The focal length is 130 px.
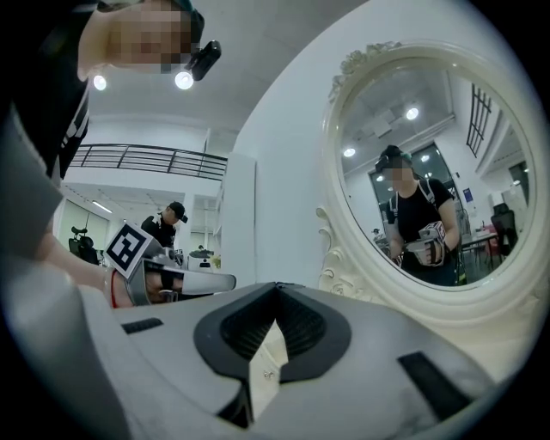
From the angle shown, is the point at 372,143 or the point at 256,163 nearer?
the point at 372,143

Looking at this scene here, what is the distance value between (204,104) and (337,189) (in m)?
5.124

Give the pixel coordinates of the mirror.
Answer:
(430, 180)

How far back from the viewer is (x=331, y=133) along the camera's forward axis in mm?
342

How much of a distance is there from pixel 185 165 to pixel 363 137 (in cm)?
398.8

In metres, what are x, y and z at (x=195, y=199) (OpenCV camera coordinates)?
(-2.033, -0.431, 2.968)

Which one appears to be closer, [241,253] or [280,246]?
[280,246]

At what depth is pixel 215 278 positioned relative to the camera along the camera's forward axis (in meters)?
0.163

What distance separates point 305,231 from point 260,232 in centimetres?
44.8

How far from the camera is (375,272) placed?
0.204 m

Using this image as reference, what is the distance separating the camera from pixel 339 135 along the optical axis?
0.343m

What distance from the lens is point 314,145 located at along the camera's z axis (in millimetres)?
492

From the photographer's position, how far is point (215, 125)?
3.781m

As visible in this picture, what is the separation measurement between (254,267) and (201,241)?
12.233ft

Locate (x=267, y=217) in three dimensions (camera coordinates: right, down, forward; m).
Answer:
(-0.050, 0.007, 0.815)

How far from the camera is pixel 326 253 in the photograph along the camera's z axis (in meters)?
0.328

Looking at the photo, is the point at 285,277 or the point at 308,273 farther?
the point at 285,277

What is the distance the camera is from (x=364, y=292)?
0.744ft
